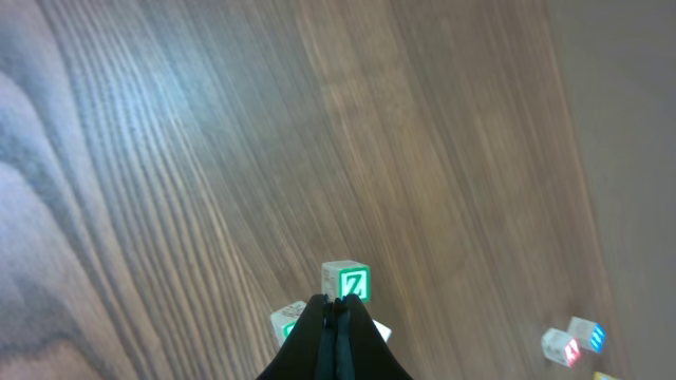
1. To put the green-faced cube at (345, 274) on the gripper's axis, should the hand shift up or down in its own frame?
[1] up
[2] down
2
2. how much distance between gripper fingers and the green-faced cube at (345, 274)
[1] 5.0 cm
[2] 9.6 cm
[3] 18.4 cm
3
